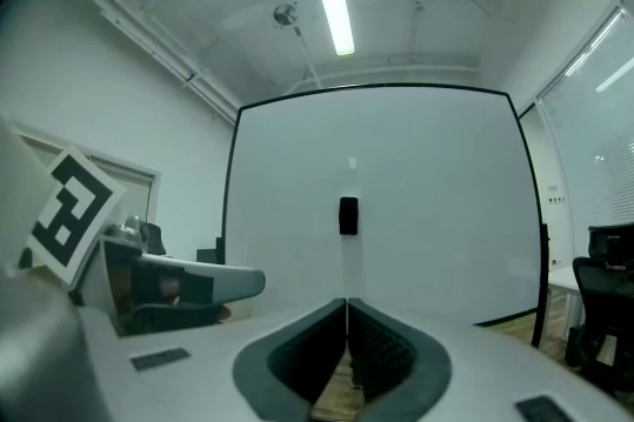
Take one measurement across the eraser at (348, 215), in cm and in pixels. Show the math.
True span ≈ 10.7 cm
Opposite edges: (348, 196), (348, 234)
Span in pixels = 234 − 196 = 38 px
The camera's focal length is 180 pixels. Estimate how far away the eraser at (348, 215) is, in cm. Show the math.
Distance from the camera = focal length × true span ÷ span in pixels = 180 × 10.7 ÷ 38 = 50.7 cm
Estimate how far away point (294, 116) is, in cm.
60.5
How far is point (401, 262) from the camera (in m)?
0.48
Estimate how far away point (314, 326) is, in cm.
7.3
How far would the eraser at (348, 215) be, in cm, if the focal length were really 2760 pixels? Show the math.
Distance from the camera = focal length × true span ÷ span in pixels = 2760 × 10.7 ÷ 38 = 777.2 cm
